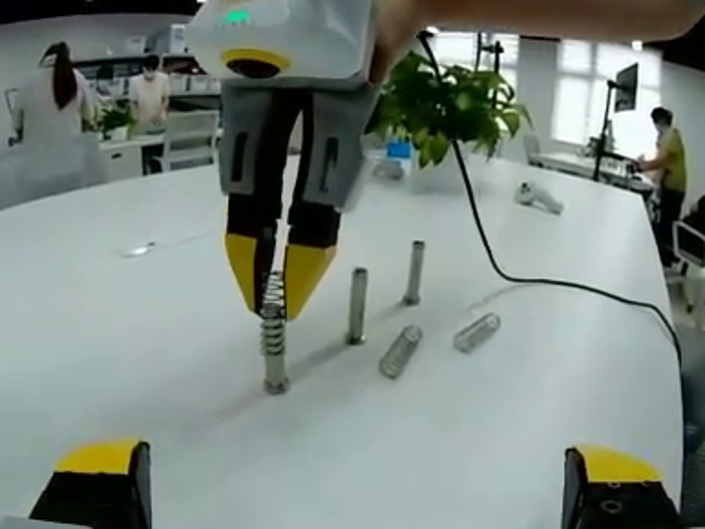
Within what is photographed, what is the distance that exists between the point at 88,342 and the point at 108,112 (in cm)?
350.8

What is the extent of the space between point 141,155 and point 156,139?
17.8 cm

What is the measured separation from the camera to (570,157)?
355.2 cm

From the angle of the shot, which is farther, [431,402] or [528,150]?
[528,150]

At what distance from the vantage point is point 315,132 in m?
0.183

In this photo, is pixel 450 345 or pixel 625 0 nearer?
pixel 625 0

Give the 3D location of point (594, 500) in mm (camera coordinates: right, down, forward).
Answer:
(57, 56, 66)

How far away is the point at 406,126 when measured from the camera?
814 mm

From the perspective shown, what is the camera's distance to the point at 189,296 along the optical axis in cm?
34.2

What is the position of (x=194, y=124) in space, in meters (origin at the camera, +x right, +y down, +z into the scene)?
(-1.272, -1.123, 2.778)

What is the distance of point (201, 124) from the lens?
2831 millimetres

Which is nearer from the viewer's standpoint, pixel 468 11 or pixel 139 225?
pixel 468 11

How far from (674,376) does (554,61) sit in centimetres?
584.6

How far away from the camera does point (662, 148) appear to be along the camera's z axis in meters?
2.418

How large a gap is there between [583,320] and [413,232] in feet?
0.936

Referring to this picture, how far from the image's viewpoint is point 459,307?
351 millimetres

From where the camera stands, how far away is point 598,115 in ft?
13.764

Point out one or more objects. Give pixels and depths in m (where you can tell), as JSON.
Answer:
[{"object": "big white table", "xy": [11, 349]}, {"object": "green plant", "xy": [457, 114], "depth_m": 0.765}]
